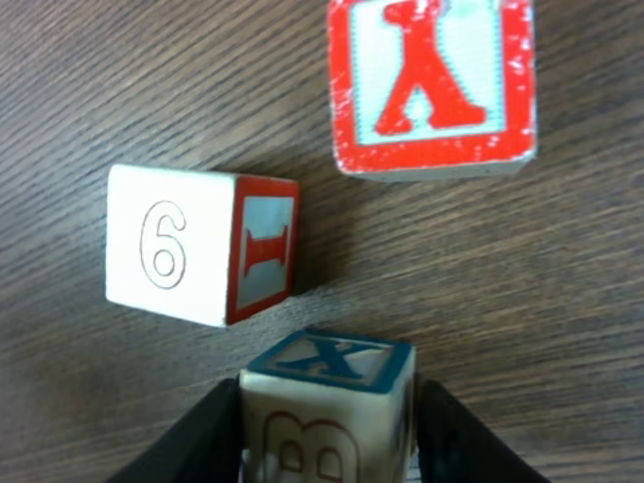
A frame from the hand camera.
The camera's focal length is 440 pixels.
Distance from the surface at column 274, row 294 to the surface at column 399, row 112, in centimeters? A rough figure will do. 5 centimeters
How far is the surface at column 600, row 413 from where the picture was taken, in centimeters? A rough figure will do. 9 centimeters
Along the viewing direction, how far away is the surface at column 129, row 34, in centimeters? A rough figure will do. 12 centimeters
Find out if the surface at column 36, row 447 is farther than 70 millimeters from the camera yes
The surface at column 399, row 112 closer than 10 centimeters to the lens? yes
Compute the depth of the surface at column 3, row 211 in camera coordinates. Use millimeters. 148 millimeters
